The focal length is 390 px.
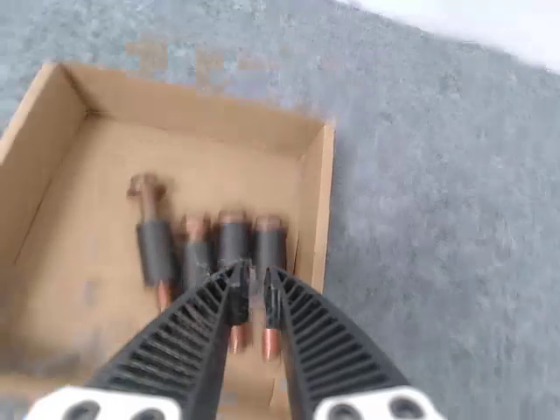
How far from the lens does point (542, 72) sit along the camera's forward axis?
0.32 m

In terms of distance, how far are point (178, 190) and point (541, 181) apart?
0.24 m

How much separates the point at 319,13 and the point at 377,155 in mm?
131

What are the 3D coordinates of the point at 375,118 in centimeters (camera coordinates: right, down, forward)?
(6.1, -6.4, 27.4)

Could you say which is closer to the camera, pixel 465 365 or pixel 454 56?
pixel 465 365

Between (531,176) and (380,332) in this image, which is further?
(531,176)

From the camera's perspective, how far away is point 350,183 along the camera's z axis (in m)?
0.25

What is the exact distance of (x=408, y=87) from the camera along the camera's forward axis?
290mm

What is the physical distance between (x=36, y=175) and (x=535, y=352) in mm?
286

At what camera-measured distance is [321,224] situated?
0.624ft

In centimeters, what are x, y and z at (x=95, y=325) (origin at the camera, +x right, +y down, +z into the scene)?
(-9.5, 5.6, 19.4)

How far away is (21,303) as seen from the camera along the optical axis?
0.19 meters

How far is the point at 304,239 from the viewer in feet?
0.70

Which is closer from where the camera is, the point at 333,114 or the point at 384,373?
the point at 384,373

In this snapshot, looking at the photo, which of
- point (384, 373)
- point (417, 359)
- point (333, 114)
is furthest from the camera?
point (333, 114)

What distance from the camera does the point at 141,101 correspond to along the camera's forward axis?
221 mm

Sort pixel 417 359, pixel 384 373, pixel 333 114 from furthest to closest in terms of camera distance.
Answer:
pixel 333 114
pixel 417 359
pixel 384 373

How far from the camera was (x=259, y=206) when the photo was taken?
232mm

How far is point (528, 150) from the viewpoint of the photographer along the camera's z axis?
28.2 cm

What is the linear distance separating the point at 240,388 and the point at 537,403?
0.16 meters

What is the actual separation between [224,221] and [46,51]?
0.17m

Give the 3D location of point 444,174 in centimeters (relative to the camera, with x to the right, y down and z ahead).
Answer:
(10.3, -2.4, 26.3)

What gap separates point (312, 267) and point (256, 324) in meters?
0.05
